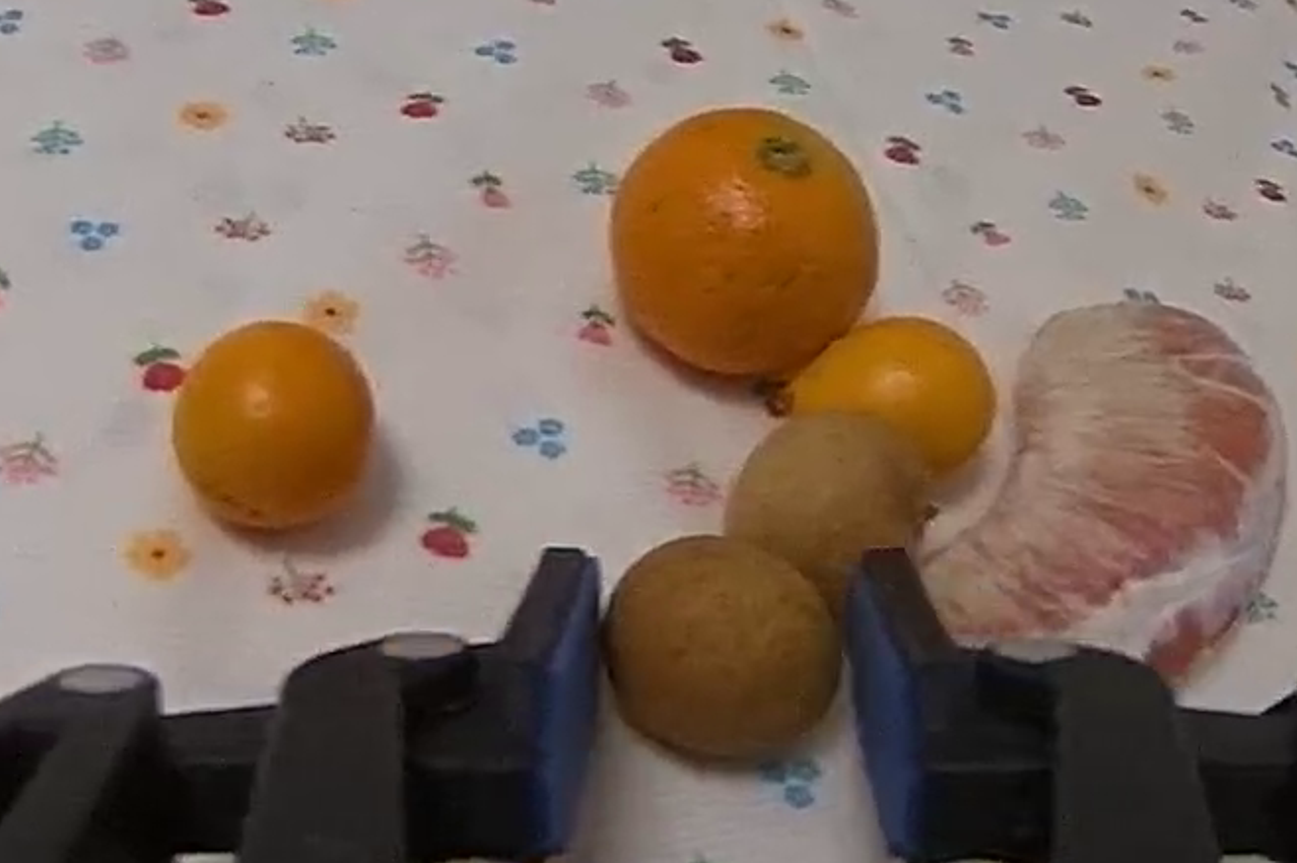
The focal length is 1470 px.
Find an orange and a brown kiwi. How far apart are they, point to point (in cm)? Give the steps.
Orange: at (742, 225), depth ≈ 19.9 cm
Brown kiwi: at (720, 643), depth ≈ 15.5 cm
Offset in the image plane ≈ 4.6 cm
Depth offset = 19.9 - 15.5 = 4.4 cm
Distance = √(offset in the image plane² + depth offset²) = √(4.6² + 4.4²) = 6.4 cm
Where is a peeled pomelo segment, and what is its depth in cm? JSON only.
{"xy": [1136, 519], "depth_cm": 19.0}
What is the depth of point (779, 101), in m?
0.272
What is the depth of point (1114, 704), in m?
0.097
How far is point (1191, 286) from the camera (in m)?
0.265
